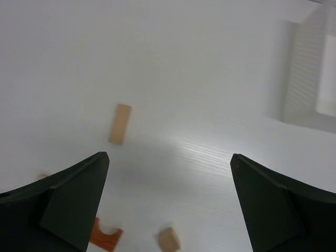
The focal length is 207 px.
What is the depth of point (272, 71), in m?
0.411
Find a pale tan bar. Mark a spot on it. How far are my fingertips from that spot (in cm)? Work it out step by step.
Where the fingertips would meet: pixel (167, 158), depth ≈ 14.9 cm
Pale tan bar: pixel (119, 123), depth ≈ 39.5 cm
Forward = object depth − fingertip depth = 39.5 − 14.9 = 24.6 cm
Right of the fingertips ≈ -9.6 cm
Down from the fingertips ≈ -3.1 cm
Distance = √(forward² + right² + down²) = √(24.6² + (-9.6)² + (-3.1)²) = 26.6 cm
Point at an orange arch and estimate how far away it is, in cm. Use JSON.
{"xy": [104, 236], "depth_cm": 36.4}
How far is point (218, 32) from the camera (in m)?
0.422
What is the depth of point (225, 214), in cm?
37.9
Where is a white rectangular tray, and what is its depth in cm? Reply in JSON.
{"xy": [309, 79], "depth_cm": 37.0}
